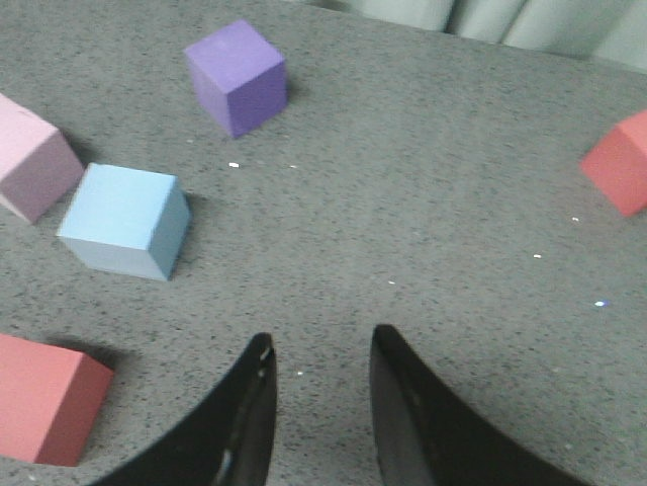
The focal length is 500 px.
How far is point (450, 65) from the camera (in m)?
0.499
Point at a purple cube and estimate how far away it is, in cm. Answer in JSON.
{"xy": [237, 68], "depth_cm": 40.3}
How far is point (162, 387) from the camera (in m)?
0.347
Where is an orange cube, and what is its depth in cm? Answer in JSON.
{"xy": [53, 387], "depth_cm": 28.6}
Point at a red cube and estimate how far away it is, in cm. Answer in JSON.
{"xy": [617, 162], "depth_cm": 41.4}
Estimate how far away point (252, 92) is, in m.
0.412
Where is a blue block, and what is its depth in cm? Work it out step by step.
Pixel: (124, 225)
Opposite edges: (67, 210), (185, 231)
Apparent size = √((185 − 67)² + (231 − 210)²) = 120 px
True size ≈ 8.3 cm
Depth = focal length × true size / apparent size = 500 × 8.3 / 120 = 34.6 cm
